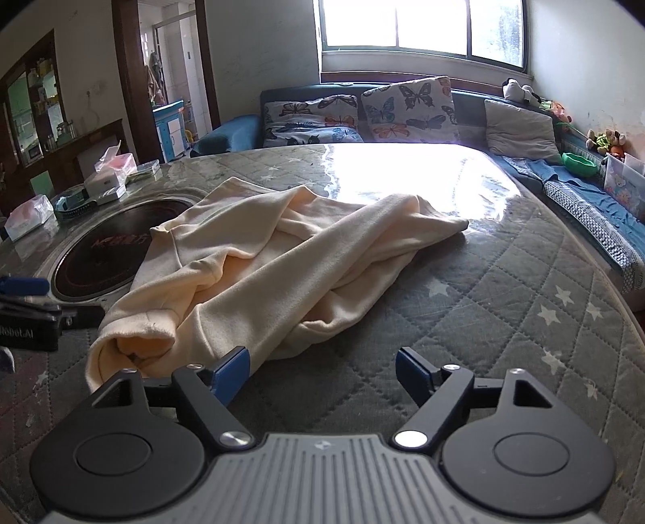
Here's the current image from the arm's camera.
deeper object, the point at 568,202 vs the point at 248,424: The point at 568,202.
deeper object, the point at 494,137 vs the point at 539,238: The point at 494,137.
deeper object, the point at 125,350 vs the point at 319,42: The point at 319,42.
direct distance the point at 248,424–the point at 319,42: 247.1 cm.
